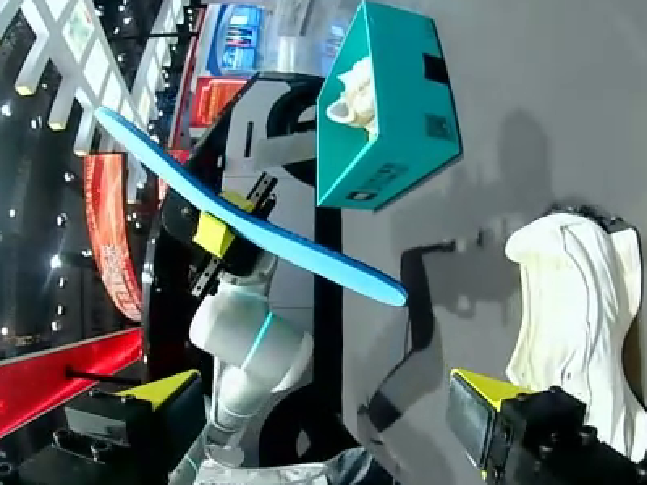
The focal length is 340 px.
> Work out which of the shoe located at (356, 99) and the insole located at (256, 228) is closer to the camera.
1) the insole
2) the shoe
1
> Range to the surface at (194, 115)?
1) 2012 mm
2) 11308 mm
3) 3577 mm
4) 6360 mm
4
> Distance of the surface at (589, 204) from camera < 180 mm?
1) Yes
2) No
2
